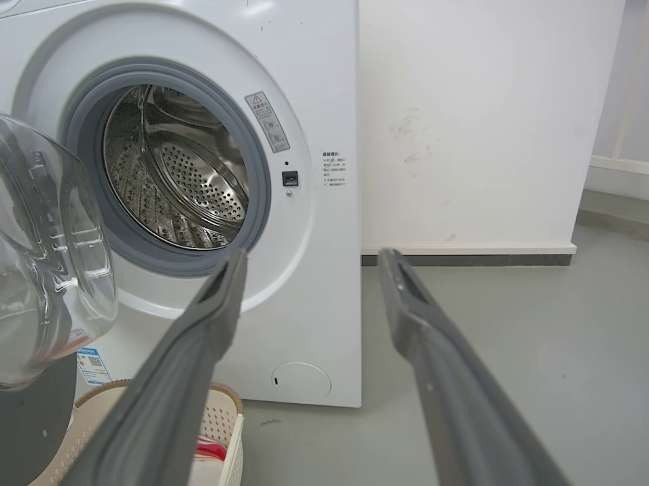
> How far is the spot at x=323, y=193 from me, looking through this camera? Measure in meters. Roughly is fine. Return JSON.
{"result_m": 0.46}
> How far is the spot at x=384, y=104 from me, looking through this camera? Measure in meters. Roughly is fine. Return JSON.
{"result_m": 0.96}
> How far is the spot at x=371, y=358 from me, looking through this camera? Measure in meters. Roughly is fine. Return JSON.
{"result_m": 0.81}
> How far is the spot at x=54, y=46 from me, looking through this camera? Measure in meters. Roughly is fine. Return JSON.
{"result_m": 0.42}
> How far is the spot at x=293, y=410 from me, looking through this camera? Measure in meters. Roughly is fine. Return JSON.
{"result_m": 0.69}
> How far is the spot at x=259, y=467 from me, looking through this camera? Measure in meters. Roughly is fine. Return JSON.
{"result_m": 0.59}
